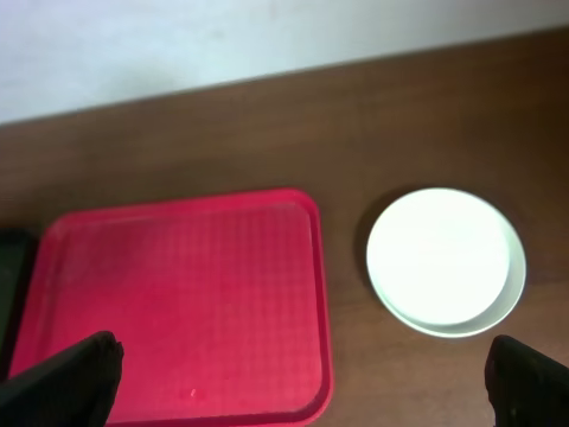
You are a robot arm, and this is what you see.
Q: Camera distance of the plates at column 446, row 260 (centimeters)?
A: From where the picture was taken, the plates at column 446, row 260 is about 48.3 centimeters away.
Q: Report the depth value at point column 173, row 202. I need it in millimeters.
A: Seen from the camera, point column 173, row 202 lies at a depth of 578 millimeters.
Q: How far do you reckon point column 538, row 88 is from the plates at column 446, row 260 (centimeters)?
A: The distance from point column 538, row 88 to the plates at column 446, row 260 is 33.7 centimeters.
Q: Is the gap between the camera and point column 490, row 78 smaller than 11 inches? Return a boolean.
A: False
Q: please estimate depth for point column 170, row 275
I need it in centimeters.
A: The z-distance from the camera to point column 170, row 275 is 54.1 centimeters.
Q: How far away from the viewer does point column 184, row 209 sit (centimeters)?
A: The distance between the lens and point column 184, row 209 is 57.9 centimeters.
